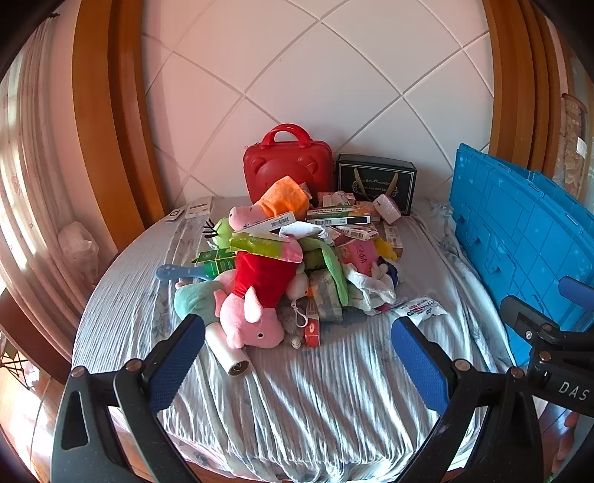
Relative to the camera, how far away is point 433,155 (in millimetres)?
909

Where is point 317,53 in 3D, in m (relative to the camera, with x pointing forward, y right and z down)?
(0.697, 0.099, -0.824)

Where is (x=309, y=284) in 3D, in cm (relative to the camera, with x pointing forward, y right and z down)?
(46.5, 3.0, 7.5)

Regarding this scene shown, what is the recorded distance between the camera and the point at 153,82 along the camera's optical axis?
2.425ft

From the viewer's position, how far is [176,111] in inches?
33.30

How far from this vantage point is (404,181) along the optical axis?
757 mm

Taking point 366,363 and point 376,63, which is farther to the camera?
point 376,63

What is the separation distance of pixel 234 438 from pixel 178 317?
32.5 centimetres

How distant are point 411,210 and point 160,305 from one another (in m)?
0.951

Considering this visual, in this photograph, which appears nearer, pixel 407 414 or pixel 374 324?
pixel 407 414

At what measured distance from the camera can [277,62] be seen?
73.0 centimetres

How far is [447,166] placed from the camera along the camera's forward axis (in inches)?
36.52

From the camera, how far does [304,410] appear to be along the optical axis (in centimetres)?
31.3

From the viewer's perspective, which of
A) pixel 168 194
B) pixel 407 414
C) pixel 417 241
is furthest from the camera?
pixel 168 194

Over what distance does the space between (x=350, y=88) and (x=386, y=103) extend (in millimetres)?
176

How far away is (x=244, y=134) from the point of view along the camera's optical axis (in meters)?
0.924

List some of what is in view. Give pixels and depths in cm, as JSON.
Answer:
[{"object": "wrinkled pale blue-and-white cloth", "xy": [316, 390], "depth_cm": 34.3}, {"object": "black gift box", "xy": [375, 178], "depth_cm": 78.8}, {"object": "orange cloth", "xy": [284, 199], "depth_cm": 57.8}, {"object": "white cylinder", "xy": [230, 353], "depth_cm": 37.2}, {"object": "red dress", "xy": [265, 275], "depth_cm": 40.5}, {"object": "handle", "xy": [286, 128], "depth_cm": 74.6}]

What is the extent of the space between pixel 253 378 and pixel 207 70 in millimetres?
1152
